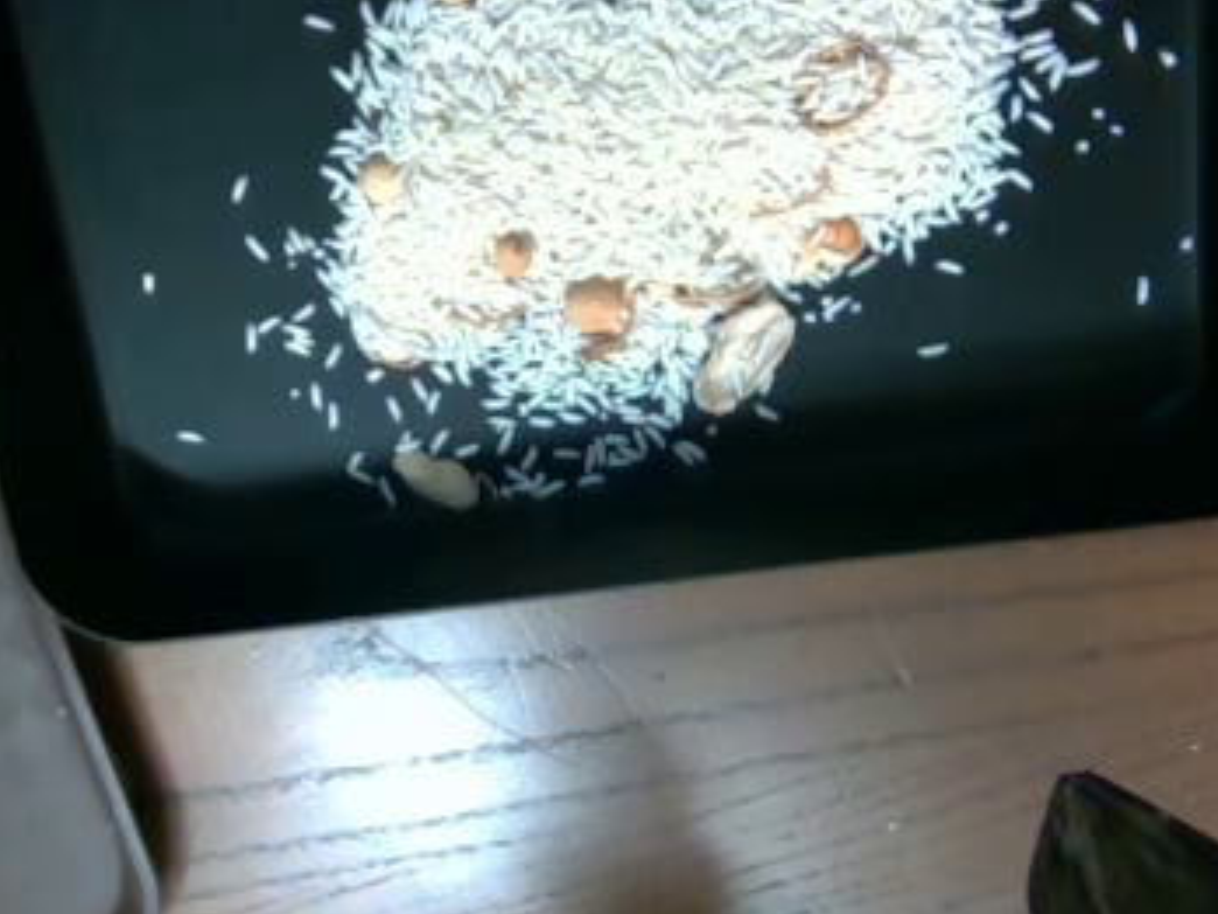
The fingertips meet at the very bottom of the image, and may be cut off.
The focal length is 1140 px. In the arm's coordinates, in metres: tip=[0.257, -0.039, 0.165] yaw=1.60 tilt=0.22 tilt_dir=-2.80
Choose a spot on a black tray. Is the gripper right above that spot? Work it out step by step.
Black tray: pixel (106, 78)
Spot straight below the gripper: (513, 440)
Error right in the image ~ -0.092 m
Error up in the image ~ 0.081 m
Image right, in the arm's axes = (cos(yaw), sin(yaw)) = (cos(1.60), sin(1.60)) = (-0.029, 1.000)
Image up, in the arm's axes = (-sin(yaw), cos(yaw)) = (-1.000, -0.029)
Move = error right * image right + error up * image up = -0.092 * (-0.029, 1.000) + 0.081 * (-1.000, -0.029) = (-0.078, -0.094) m
Target = tip + move = (0.257, -0.039) + (-0.078, -0.094) = (0.179, -0.133) m
Length of the move = sqrt((-0.078)**2 + (-0.094)**2) = 0.122 m
Lined up (within 0.02 m)? 0.122 >= 0.02, so no
